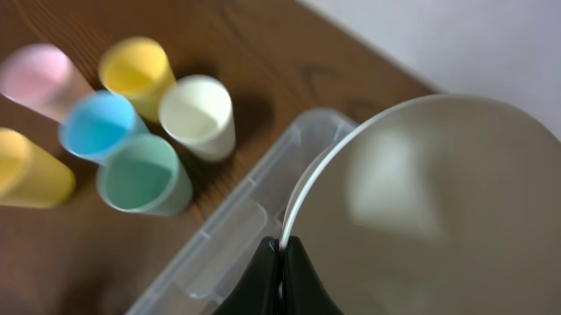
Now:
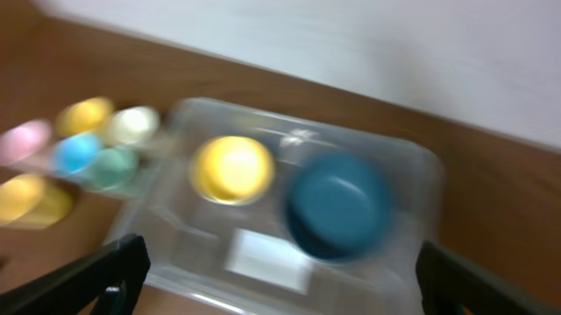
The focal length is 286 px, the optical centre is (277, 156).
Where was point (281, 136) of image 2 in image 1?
hidden
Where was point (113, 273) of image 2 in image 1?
on the gripper
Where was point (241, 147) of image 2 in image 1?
hidden
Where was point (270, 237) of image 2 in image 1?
out of view
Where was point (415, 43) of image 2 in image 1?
out of view
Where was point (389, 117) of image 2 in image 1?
out of view
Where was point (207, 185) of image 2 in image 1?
hidden
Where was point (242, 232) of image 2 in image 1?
out of view
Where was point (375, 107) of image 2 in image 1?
out of view
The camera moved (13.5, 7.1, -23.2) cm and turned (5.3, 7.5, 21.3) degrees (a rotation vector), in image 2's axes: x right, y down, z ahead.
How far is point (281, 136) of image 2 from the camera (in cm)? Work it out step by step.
Same point in image 1: hidden, so can't triangulate
Estimated depth ≈ 49.2 cm
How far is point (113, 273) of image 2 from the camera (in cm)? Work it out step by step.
Same point in image 1: it moves with the camera, so can't triangulate
Estimated depth ≈ 7.8 cm
